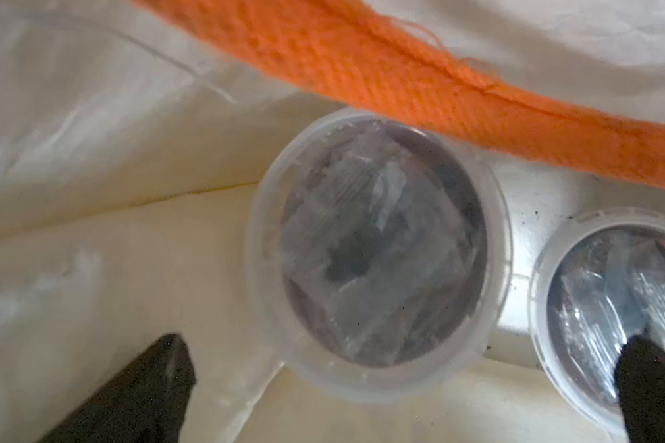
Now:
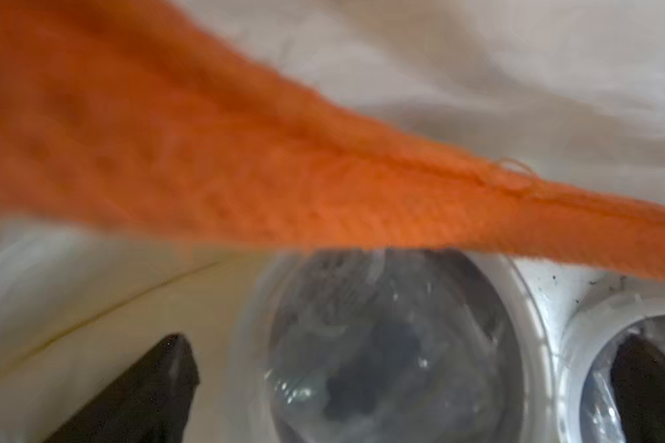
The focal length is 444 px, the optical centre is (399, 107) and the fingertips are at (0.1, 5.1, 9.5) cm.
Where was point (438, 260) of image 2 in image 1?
[420, 154]
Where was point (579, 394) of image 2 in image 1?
[546, 294]
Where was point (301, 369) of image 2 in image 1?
[307, 241]
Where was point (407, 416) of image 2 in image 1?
[392, 277]
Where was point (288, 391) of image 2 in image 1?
[296, 258]
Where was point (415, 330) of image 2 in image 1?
[400, 208]
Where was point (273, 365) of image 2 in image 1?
[284, 239]
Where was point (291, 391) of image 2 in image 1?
[299, 258]
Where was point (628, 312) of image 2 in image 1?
[592, 224]
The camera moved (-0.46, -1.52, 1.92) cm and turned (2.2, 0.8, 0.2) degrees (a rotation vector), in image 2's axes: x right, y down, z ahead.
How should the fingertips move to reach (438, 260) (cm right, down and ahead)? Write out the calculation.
Same point in image 1: (420, 154)
Lens distortion: small
Corrected for the turn = (420, 154) rotated by (-2.2, -0.8, -0.2) degrees = (414, 171)
Disparity in y = 171 − 260 = -89 px
Pixels from centre = 171 − 107 = 64 px
Depth = (focal length × move down − pixels from centre × move ahead) ÷ disparity = (444 × (-1.52) − 64 × 1.92) ÷ (-89) = (-674.88 − 122.88) ÷ (-89) = -797.76 ÷ (-89) = 9.0 cm
Right of the camera ≈ 0.8 cm
Down from the camera ≈ 2.9 cm
Offset = (right, down, depth) − fingertips = (0.8, 2.9, 9.0) − (0.1, 5.1, 9.5) = (0.7, -2.2, -0.5) cm
Would the fingertips close on that exact spot? no
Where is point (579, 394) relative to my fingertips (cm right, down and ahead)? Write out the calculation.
Same point in image 1: (546, 294)
Lens distortion: small
Corrected for the turn = (546, 294) rotated by (-2.2, -0.8, -0.2) degrees = (542, 313)
Disparity in y = 313 − 394 = -81 px
Pixels from centre = 313 − 107 = 206 px
Depth = (focal length × move down − pixels from centre × move ahead) ÷ disparity = (444 × (-1.52) − 206 × 1.92) ÷ (-81) = (-674.88 − 395.52) ÷ (-81) = -1070.4 ÷ (-81) = 13.2 cm
Right of the camera ≈ 5.3 cm
Down from the camera ≈ 8.0 cm
Offset = (right, down, depth) − fingertips = (5.3, 8.0, 13.2) − (0.1, 5.1, 9.5) = (5.2, 2.9, 3.7) cm
Would the fingertips close on that exact spot? no
